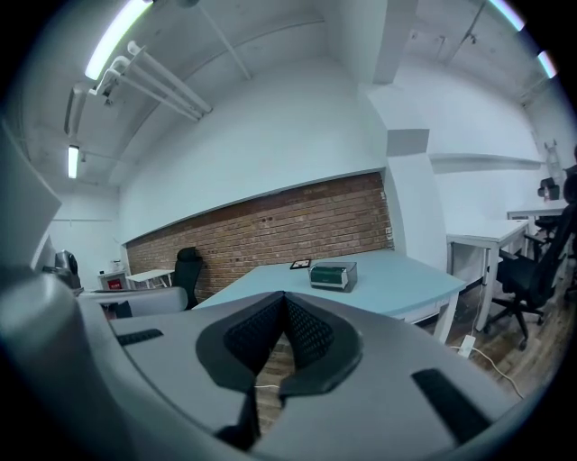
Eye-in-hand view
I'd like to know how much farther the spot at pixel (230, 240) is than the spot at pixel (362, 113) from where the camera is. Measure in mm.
Around 499mm.
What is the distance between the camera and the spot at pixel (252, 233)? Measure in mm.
Around 1329mm.
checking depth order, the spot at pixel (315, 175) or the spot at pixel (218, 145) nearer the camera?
The spot at pixel (315, 175).
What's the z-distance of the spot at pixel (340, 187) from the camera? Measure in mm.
Around 1114mm.
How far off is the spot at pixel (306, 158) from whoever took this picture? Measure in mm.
Around 1046mm.
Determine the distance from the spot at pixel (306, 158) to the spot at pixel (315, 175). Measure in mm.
Around 167mm.
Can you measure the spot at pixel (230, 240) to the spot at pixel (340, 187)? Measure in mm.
Around 1213mm.
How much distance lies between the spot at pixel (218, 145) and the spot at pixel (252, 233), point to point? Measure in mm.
Around 1048mm.
